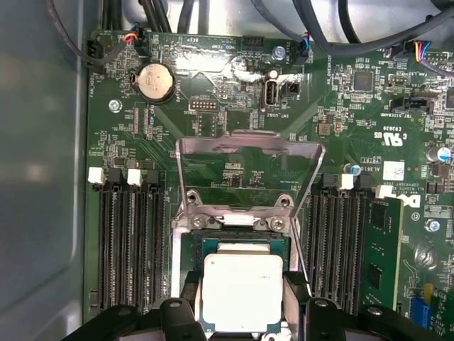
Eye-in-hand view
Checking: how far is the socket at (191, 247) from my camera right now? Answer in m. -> Around 0.168 metres.
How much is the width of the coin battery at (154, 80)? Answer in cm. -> Somewhere near 2.2 centimetres.
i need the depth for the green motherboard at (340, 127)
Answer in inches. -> The green motherboard at (340, 127) sits about 6.6 inches away.
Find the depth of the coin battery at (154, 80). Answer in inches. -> Roughly 6.3 inches from the viewpoint.
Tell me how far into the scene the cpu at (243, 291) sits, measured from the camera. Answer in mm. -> It's roughly 149 millimetres from the lens.
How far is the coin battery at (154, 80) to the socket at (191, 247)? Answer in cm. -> Approximately 9.9 centimetres.
